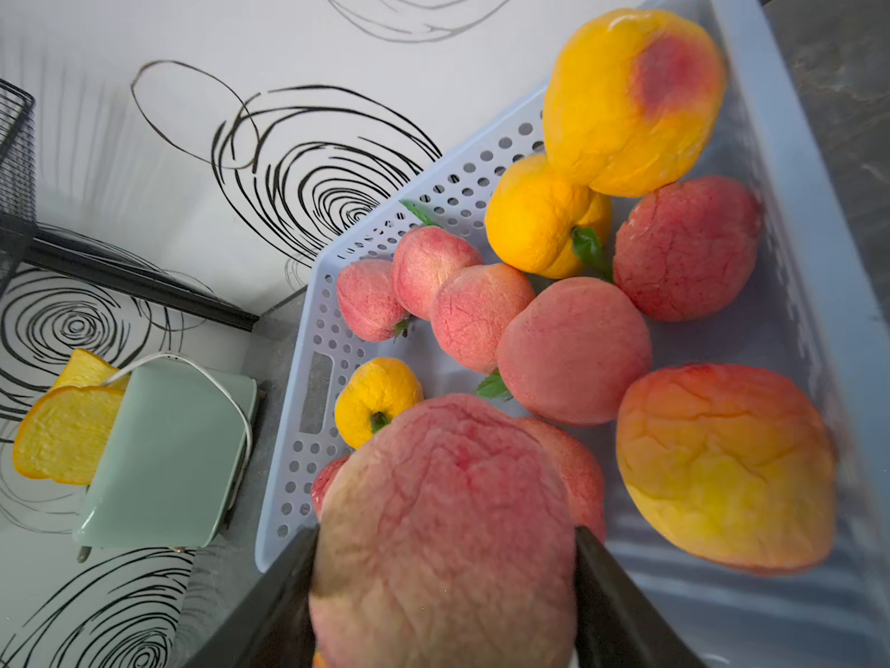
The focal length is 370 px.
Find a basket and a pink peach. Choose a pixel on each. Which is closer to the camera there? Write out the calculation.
Basket: pixel (360, 230), depth ≈ 32.3 cm
Pink peach: pixel (440, 463), depth ≈ 8.4 cm
Compare the depths: 8.4 < 32.3
Closer to the camera: pink peach
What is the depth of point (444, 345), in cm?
23.3
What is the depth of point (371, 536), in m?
0.078
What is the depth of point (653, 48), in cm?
14.0
